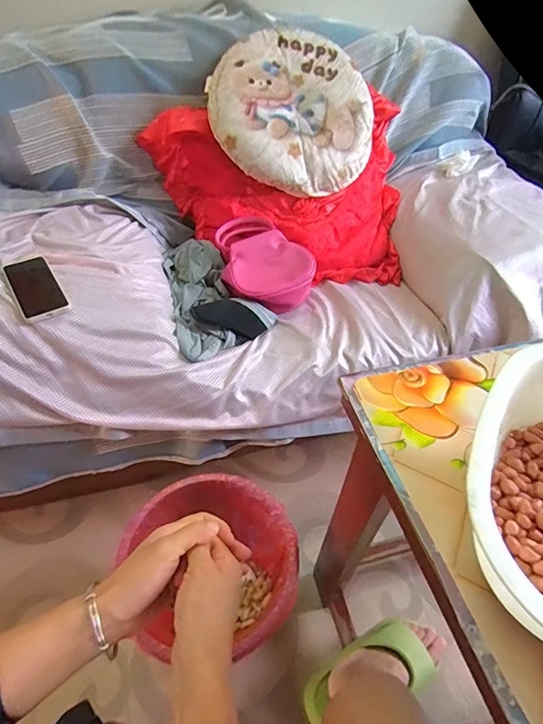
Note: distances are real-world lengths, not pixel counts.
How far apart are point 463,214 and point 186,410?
0.772 meters

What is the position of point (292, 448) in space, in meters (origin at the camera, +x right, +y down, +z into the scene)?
(0.057, 0.231, 1.091)

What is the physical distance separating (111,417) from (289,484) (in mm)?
516

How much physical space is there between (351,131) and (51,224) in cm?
68.8

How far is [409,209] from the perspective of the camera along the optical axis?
3.349 feet

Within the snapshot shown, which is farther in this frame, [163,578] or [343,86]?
[343,86]

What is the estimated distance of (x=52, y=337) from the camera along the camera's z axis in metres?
0.686

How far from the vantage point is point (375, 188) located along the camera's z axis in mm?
1043

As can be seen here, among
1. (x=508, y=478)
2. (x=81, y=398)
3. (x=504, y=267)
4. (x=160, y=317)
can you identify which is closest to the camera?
(x=508, y=478)

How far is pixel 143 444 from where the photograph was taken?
76.2 centimetres

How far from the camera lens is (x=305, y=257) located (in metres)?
0.889

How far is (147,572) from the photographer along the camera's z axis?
0.352 metres

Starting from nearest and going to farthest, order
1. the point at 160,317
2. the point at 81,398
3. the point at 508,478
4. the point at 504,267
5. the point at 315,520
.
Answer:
the point at 508,478 < the point at 81,398 < the point at 160,317 < the point at 504,267 < the point at 315,520

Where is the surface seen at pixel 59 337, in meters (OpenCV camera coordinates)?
(-0.356, -0.042, 0.688)

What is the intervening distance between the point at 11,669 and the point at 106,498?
0.703 meters

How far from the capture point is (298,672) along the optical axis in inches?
30.14

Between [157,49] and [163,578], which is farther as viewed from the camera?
[157,49]

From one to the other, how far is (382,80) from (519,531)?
114.4 cm

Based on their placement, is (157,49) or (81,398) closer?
(81,398)

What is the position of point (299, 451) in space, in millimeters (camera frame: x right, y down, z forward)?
(73, 236, 1080)

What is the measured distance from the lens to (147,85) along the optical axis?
0.977 meters

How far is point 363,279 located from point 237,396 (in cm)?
43.3

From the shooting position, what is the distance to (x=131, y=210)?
3.116 ft
